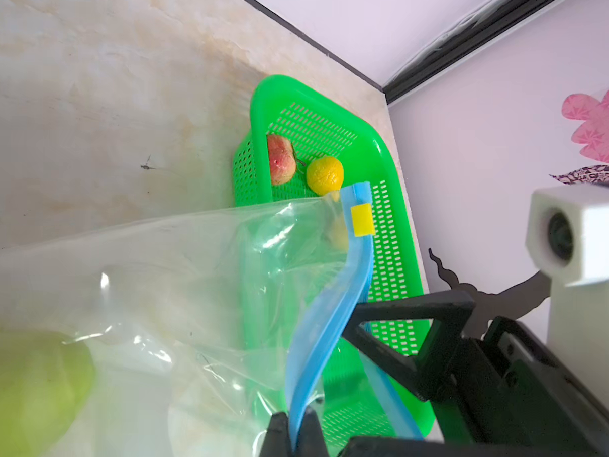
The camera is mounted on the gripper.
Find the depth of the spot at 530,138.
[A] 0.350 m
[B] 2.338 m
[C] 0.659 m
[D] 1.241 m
[C] 0.659 m
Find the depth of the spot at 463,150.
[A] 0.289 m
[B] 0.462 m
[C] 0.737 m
[C] 0.737 m
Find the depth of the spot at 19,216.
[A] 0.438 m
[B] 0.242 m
[B] 0.242 m
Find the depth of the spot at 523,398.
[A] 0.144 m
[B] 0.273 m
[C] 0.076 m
[A] 0.144 m
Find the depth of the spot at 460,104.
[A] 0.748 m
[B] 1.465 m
[A] 0.748 m
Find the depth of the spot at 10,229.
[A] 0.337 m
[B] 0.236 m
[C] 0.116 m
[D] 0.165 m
[B] 0.236 m
